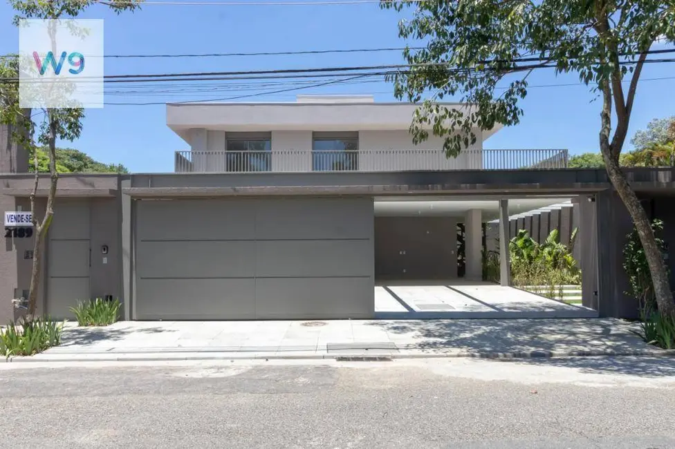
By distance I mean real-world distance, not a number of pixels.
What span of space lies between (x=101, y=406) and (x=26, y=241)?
8.08 m

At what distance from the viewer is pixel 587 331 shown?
10227 mm

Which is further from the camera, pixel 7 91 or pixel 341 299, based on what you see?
pixel 341 299

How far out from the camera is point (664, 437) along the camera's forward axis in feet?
15.3

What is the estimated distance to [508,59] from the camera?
936 cm

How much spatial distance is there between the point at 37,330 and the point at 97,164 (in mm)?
45740

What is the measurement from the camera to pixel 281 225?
40.8 feet

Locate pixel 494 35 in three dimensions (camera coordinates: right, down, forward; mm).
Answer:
(2946, -3542, 9086)

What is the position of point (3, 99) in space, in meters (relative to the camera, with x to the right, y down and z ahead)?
(-6.69, -2.52, 9.73)

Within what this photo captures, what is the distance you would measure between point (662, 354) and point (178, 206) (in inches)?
429

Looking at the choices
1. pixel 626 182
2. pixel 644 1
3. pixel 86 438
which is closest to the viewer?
pixel 86 438

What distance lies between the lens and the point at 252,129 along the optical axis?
19953 mm

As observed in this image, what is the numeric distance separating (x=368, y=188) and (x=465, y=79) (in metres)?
3.35

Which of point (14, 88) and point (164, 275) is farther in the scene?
point (164, 275)

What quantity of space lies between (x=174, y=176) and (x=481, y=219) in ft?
58.7

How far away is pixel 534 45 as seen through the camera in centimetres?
852

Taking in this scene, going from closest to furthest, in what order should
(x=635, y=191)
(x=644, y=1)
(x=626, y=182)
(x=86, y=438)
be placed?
(x=86, y=438), (x=644, y=1), (x=626, y=182), (x=635, y=191)

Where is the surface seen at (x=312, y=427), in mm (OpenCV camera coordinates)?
(-258, 2131, 5094)

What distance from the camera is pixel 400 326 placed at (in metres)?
11.2

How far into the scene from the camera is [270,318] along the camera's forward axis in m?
12.3

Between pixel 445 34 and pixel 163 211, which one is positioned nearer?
pixel 445 34

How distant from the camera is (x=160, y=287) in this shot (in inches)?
487

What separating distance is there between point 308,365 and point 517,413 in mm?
3661
